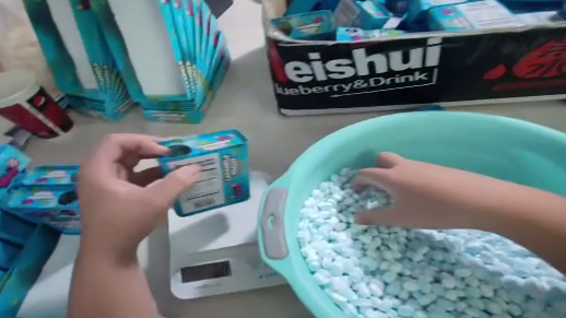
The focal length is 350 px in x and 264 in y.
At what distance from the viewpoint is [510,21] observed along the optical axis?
1.309 feet

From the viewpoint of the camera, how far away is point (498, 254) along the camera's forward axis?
0.305m

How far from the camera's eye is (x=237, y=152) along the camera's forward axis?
0.303 m

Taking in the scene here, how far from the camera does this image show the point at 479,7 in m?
0.421

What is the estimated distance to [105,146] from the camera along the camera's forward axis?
0.848 ft

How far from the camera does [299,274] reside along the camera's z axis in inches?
10.32

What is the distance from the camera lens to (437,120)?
35.8 cm

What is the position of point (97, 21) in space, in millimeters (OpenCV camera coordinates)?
(-244, -237, 461)

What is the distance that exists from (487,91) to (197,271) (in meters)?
0.456

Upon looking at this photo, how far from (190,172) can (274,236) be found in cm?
9.7

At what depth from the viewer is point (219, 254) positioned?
365mm

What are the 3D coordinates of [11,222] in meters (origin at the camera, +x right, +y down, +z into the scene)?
(-0.302, 0.093, 0.367)

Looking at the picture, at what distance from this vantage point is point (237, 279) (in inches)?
13.52

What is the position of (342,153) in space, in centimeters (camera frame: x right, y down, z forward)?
(6.1, -0.7, 36.3)

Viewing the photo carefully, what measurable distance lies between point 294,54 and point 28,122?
422 mm

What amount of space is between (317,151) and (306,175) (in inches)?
1.29
